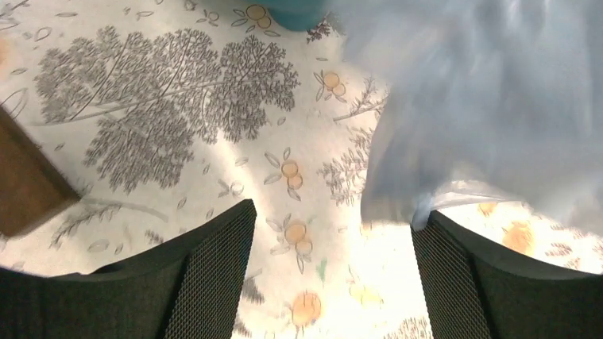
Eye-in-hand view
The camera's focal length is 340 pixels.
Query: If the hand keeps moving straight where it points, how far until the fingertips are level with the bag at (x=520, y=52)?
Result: 0.112 m
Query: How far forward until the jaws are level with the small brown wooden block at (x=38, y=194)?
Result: 0.005 m
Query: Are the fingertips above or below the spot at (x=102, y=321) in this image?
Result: Above
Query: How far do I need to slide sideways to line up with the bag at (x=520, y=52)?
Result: Right by 0.120 m
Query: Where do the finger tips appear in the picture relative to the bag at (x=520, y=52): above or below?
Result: Below
